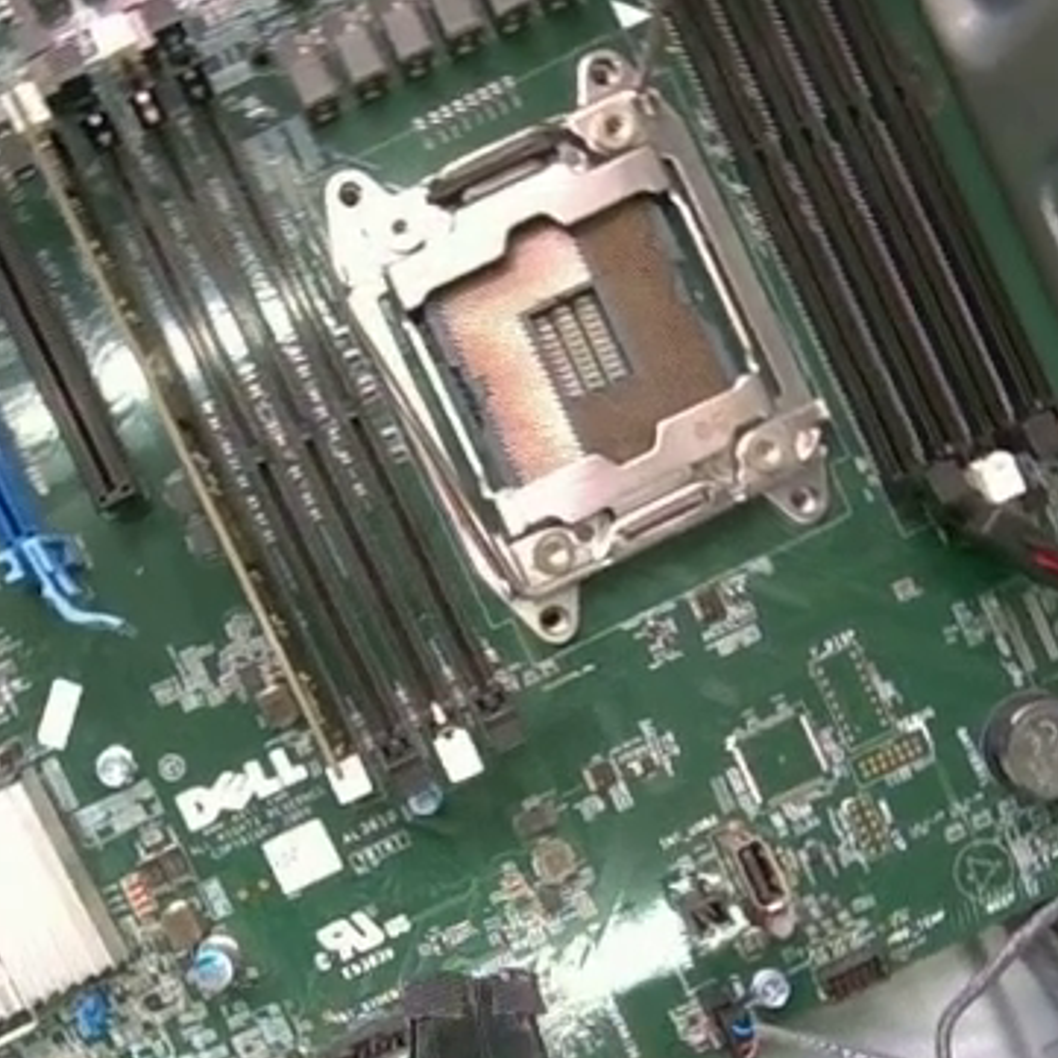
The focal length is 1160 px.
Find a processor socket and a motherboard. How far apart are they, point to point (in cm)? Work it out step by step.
Processor socket: pixel (570, 320), depth ≈ 23.0 cm
Motherboard: pixel (224, 496), depth ≈ 22.7 cm
Gap across the image ≈ 7.7 cm
Depth gap = 23.0 - 22.7 = 0.3 cm
Total distance = √(gap across the image² + depth gap²) = √(7.7² + 0.3²) = 7.7 cm
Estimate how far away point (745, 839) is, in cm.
22.7
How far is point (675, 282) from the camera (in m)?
0.23
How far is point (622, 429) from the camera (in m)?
0.23
